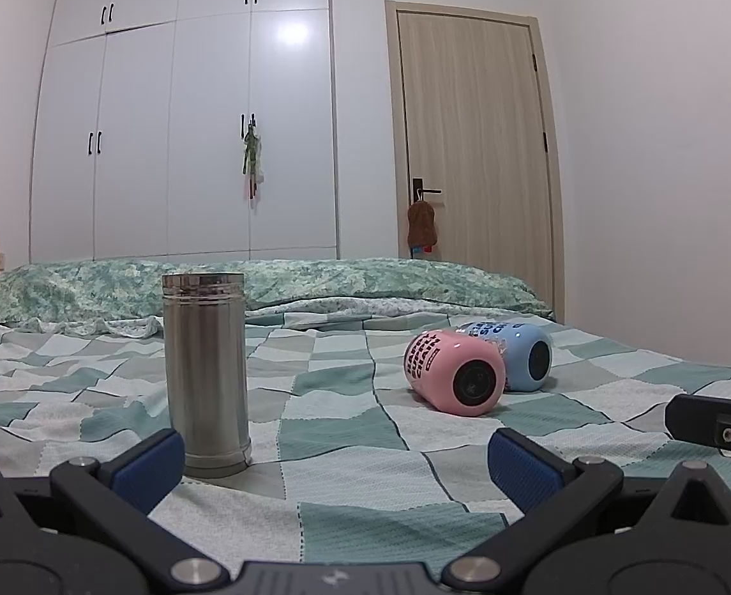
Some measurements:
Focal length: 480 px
[request] Find the real distance, not the image one, between the spot at (78, 50) and the spot at (606, 243).
[reply] Approximately 3053 millimetres
[request] Is there a blue cup in this image? (yes/no)
[reply] Yes
[request] Depth ordering question: the spot at (689, 146) in front of the pink cup relative to the camera? (yes/no)
Answer "n/a" if you can't see it.
[reply] No
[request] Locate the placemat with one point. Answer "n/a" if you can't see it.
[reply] n/a
[request] distance camera the steel cup
Answer "n/a" if you can't see it.
[reply] Approximately 312 millimetres
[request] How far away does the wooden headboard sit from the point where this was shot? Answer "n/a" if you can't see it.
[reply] n/a
